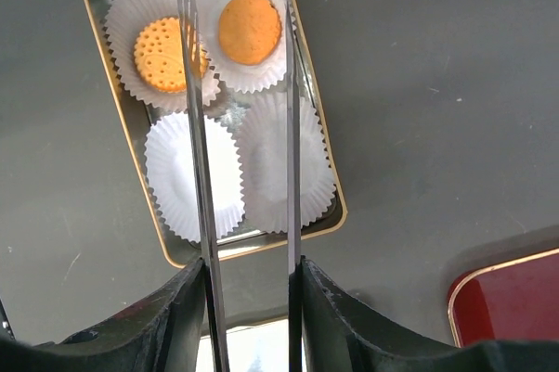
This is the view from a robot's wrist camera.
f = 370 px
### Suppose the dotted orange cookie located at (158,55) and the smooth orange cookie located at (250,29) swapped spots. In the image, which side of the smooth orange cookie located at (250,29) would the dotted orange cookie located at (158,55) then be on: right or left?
right

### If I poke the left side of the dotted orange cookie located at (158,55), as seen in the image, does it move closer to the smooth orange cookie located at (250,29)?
yes

